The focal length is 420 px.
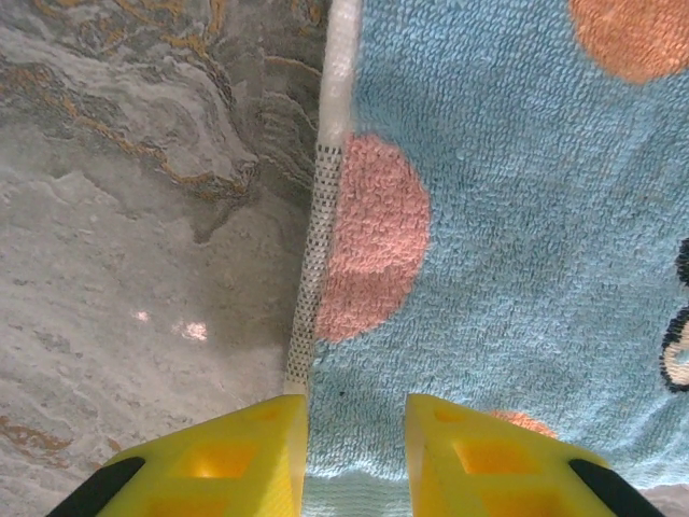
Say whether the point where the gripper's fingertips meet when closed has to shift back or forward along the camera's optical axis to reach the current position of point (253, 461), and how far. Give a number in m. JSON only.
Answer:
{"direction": "back", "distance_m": 0.029}

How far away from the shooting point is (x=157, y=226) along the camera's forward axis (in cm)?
9.4

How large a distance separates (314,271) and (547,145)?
0.201ft

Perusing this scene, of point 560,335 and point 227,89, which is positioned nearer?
point 227,89

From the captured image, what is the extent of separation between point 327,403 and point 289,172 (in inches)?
2.28

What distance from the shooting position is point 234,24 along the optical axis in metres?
0.08

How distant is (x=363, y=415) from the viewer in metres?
0.11

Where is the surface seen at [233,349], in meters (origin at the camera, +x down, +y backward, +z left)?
(0.023, -0.108, 0.030)

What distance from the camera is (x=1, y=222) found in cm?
8.8

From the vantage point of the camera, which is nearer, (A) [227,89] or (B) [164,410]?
(A) [227,89]

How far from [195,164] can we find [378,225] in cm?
4.2

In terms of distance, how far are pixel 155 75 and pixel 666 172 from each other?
4.74 inches

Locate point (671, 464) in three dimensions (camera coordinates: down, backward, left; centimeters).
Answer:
(6.9, -14.0, -10.7)

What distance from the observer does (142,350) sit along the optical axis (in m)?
0.10

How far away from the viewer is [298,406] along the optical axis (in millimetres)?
84

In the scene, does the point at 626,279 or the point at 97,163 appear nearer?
the point at 97,163

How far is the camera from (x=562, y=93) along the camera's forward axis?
0.09m

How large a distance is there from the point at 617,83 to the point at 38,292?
0.14m

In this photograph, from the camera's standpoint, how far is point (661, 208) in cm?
10.7

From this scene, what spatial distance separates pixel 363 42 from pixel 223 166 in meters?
0.04

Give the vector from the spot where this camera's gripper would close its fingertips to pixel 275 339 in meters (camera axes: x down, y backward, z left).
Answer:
(-0.014, -0.016, 0.021)

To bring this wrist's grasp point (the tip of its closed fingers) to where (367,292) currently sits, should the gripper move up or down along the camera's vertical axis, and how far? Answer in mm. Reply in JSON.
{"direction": "up", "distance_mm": 27}

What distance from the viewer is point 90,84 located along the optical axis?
8.3 centimetres

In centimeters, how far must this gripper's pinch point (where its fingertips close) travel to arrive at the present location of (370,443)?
2.5

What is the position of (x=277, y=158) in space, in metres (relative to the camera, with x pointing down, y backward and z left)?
(-0.022, -0.094, 0.016)
